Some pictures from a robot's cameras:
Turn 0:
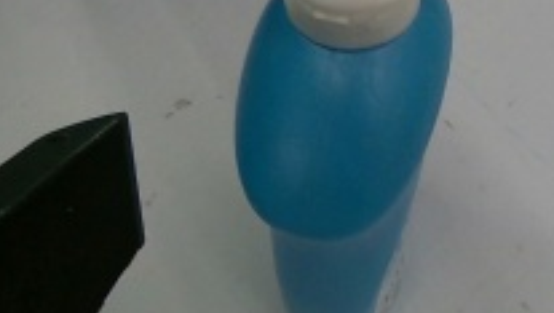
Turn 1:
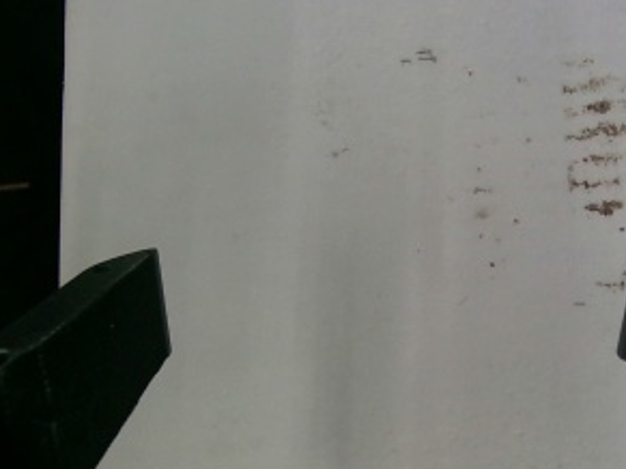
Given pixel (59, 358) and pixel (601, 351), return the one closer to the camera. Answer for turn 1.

Of pixel (59, 358) and pixel (601, 351), nearest the camera position is pixel (59, 358).

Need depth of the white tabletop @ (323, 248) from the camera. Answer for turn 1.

Looking through the camera, the white tabletop @ (323, 248) is about 8.0in away.

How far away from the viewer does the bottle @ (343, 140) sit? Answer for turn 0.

The distance between the lens and the bottle @ (343, 140) is 5.1in.

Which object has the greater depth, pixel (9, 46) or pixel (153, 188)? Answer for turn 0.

For pixel (9, 46) versus pixel (153, 188), the deeper object is pixel (9, 46).

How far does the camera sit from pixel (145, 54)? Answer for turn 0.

From where the picture was taken, pixel (145, 54) is about 14.1in away.

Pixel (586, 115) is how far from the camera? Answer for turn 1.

Looking through the camera, pixel (586, 115) is about 7.8in away.

